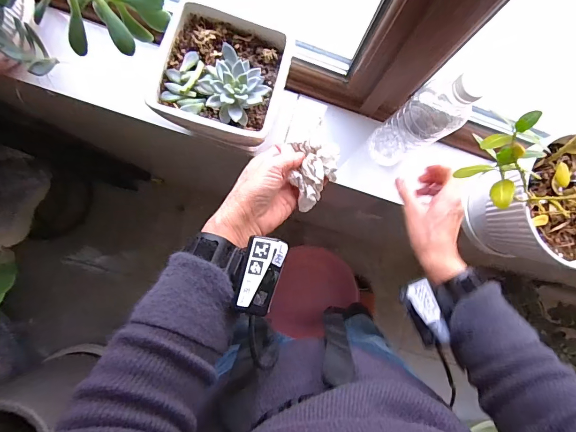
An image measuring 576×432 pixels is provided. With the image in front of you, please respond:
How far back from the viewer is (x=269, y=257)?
32.3 cm

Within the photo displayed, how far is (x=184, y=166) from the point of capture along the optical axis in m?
1.304

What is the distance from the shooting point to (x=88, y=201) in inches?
48.58

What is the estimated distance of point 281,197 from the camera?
41.0cm

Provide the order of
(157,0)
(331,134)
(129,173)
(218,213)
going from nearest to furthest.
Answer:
(218,213) < (157,0) < (331,134) < (129,173)

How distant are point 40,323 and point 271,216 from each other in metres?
1.158

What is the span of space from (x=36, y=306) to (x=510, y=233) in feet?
4.375

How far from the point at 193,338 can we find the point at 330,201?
99.1cm

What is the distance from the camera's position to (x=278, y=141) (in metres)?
0.561

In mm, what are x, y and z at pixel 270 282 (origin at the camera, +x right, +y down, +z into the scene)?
(-15, 60, 326)

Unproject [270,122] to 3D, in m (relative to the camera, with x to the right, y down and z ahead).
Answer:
(-0.020, -0.111, 0.427)

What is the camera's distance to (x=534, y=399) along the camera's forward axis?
0.307 metres

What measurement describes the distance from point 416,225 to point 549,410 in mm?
211

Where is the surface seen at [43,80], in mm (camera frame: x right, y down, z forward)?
(-347, -193, 539)

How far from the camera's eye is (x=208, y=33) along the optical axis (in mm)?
450

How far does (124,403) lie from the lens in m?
0.258

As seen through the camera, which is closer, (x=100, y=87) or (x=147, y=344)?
(x=147, y=344)

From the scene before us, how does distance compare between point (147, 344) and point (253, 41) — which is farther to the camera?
point (253, 41)

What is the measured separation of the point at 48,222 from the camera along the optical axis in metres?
1.185

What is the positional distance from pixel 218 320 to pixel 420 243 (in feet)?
0.789

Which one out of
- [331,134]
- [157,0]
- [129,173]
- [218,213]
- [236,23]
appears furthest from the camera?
[129,173]

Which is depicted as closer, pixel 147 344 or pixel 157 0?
pixel 147 344

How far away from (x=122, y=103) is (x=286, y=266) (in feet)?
2.539
